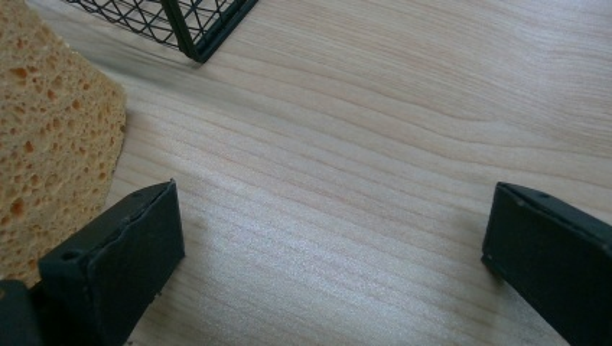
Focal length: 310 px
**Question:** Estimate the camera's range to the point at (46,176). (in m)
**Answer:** 0.081 m

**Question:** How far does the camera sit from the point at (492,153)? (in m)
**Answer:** 0.112 m

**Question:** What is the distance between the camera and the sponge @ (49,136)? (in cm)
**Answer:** 8.1 cm

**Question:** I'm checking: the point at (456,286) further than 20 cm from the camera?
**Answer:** No

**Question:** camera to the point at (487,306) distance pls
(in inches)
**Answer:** 3.5 in

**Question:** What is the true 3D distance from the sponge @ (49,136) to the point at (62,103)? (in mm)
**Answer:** 10 mm

